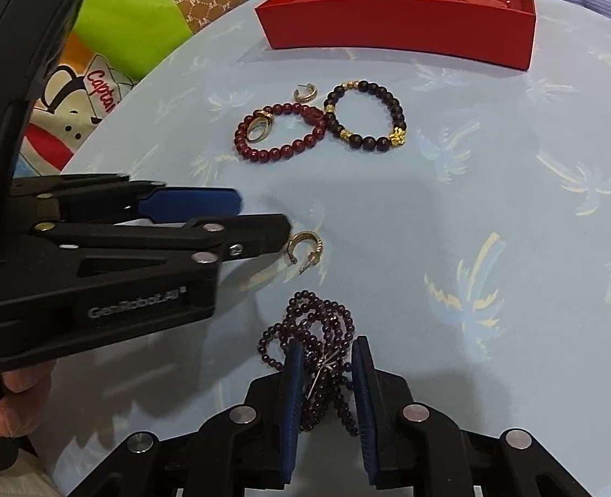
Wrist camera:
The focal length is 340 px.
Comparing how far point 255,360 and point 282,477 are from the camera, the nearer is point 282,477.
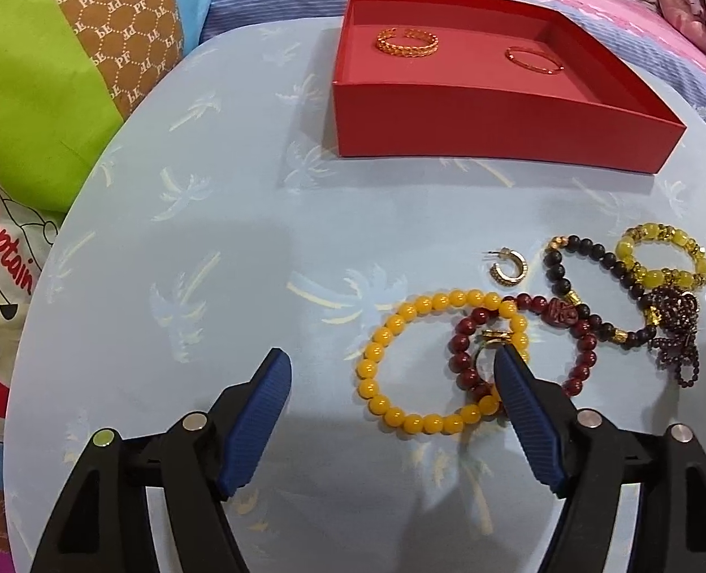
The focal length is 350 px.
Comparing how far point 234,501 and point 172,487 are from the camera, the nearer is point 172,487.
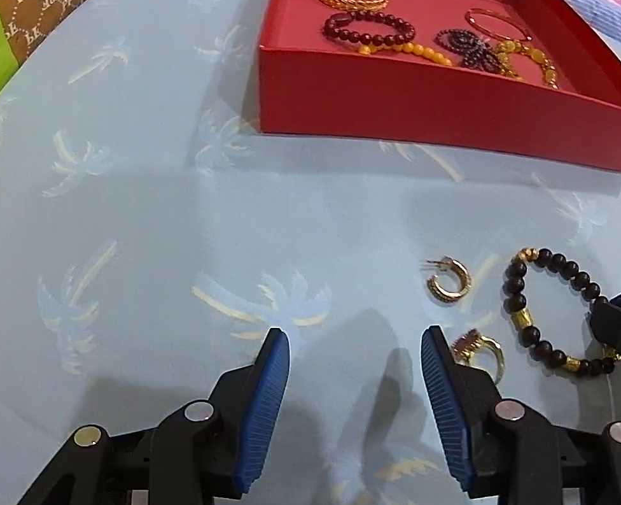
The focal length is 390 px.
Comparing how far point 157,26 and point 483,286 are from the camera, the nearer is point 483,286.
